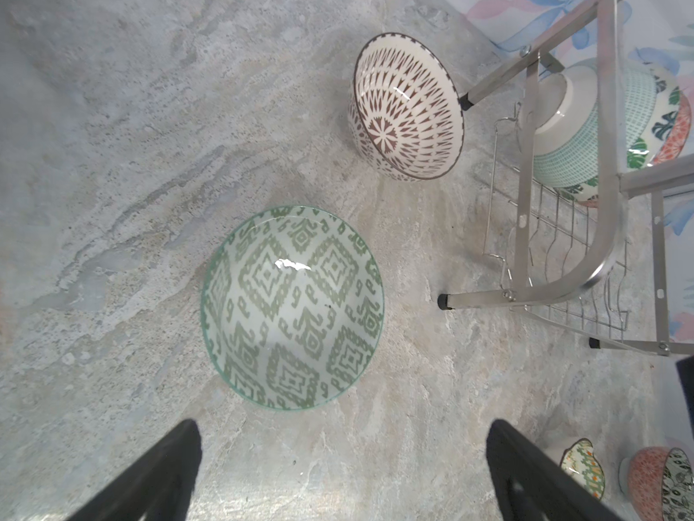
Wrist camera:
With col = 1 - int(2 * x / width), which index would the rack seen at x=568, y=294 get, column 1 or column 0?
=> column 0
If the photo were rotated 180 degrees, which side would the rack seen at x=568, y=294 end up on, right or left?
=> left
